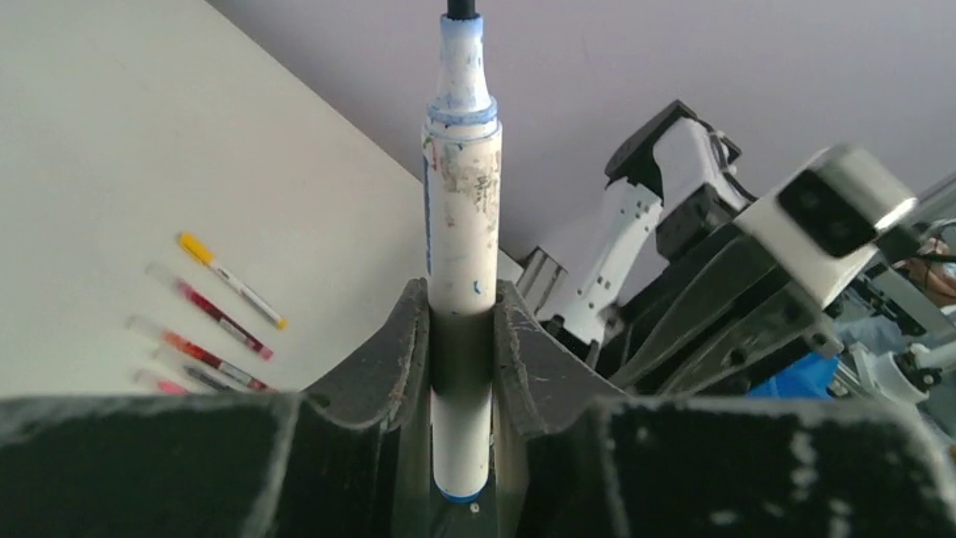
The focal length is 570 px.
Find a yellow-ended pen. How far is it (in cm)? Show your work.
Location: (187, 241)
Edges: (179, 234), (283, 328)
Apparent size = √((283 - 179)² + (328 - 234)²) = 140 px
Actual size ≈ 14.3 cm
Distance from the camera = focal length · actual size / apparent size = 570 · 14.3 / 140 = 58.2 cm
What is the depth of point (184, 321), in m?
0.525
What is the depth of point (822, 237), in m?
0.261
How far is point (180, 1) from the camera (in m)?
0.839
